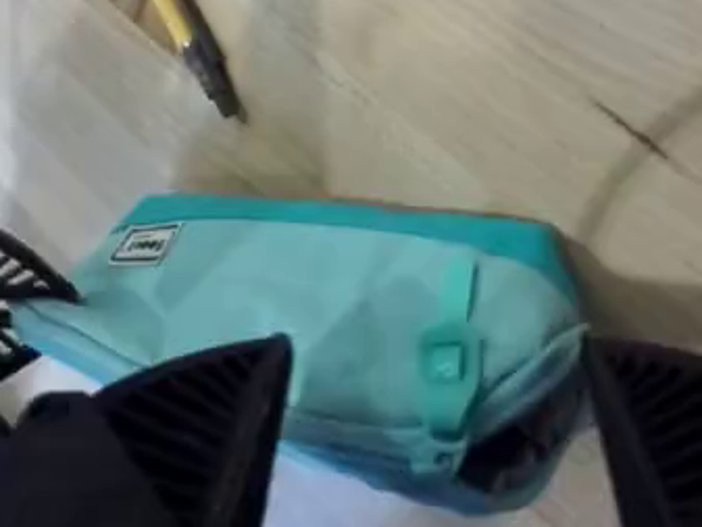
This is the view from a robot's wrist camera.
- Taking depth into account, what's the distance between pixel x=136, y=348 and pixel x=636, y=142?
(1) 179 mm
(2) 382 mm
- 1
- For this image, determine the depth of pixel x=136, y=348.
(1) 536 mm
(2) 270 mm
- 2
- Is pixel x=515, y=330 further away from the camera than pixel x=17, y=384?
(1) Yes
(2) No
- 2
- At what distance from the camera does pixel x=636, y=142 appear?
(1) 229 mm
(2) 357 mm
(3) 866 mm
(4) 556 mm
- 1
